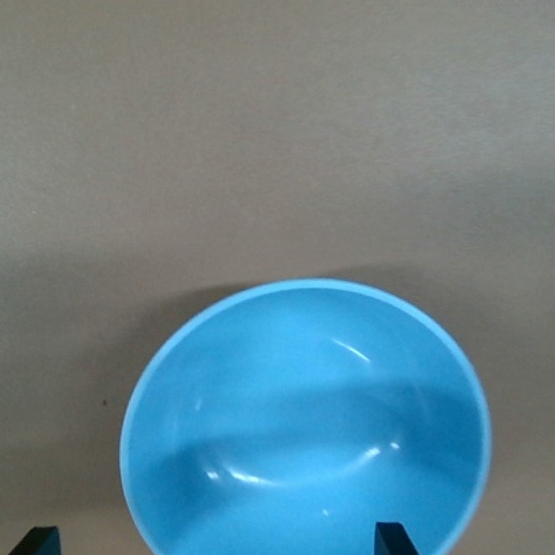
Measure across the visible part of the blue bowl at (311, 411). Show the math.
Real size ≈ 13.1 cm
Opposite edges: (147, 543), (461, 351)
Size in the image = √((461 - 147)² + (543 - 351)²) = 368 px
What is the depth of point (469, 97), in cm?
21.5
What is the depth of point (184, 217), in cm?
22.1
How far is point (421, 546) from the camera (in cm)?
21.0
